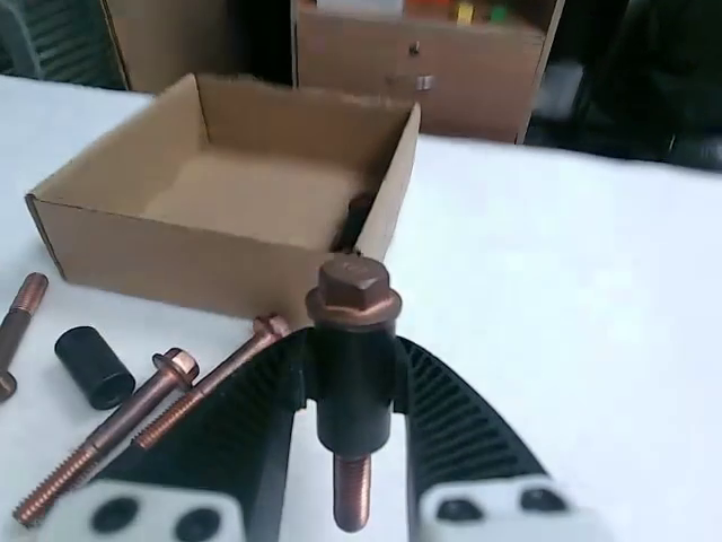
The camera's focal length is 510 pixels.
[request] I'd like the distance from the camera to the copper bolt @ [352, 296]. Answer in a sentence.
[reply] Its depth is about 0.116 m.
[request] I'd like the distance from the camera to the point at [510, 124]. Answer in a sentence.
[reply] Its depth is about 1.179 m.
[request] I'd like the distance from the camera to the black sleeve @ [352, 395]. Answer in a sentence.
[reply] Its depth is about 0.122 m.
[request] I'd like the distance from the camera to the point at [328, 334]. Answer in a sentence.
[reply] Its depth is about 0.117 m.
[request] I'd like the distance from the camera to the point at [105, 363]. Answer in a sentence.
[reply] Its depth is about 0.201 m.
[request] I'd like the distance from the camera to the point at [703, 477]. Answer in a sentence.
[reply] Its depth is about 0.198 m.
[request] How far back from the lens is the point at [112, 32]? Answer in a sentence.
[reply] That's 1.049 m.
